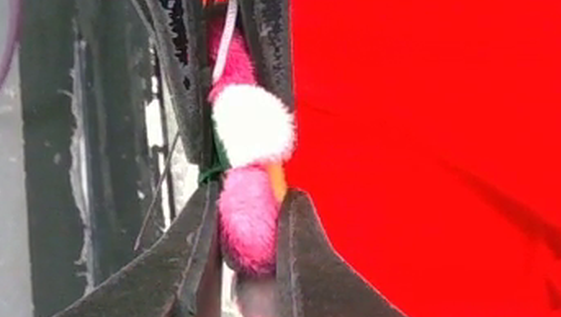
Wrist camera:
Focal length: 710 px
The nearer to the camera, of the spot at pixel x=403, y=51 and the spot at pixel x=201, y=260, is the spot at pixel x=201, y=260.
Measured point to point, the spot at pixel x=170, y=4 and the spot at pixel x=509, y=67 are 29.2cm apart.
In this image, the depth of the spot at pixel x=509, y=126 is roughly 37.1cm.
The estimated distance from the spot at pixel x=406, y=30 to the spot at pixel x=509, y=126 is 8.1cm.
